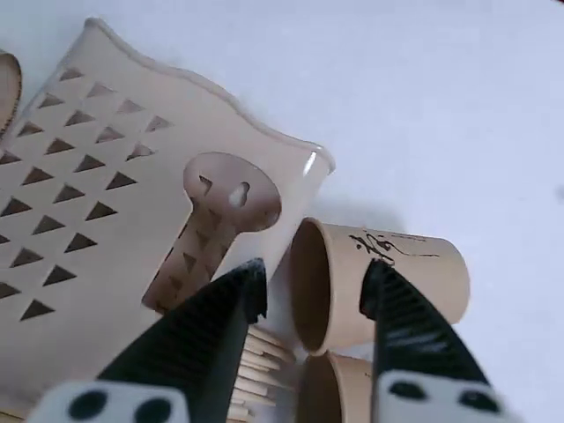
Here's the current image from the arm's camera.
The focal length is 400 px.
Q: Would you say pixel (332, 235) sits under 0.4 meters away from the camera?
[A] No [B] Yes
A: [B]
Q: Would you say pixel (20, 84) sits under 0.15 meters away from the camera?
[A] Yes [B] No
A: [B]
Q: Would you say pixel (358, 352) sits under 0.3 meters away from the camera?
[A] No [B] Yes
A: [B]
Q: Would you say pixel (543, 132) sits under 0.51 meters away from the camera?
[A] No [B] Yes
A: [B]
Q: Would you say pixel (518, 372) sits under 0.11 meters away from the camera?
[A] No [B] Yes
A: [A]
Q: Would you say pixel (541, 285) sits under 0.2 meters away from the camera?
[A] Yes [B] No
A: [B]
